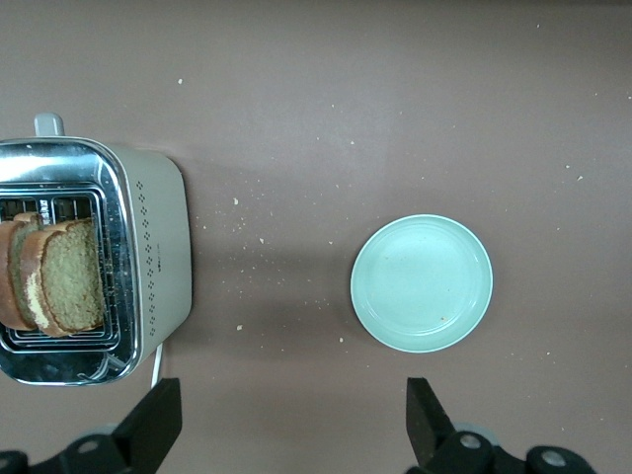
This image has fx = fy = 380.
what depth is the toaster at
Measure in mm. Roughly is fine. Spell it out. three hundred fifty-three millimetres
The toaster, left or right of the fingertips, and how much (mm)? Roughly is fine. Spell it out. left by two hundred thirty-five millimetres
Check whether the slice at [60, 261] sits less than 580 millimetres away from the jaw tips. yes
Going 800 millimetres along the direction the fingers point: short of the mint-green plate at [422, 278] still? no
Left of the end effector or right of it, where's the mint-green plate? right
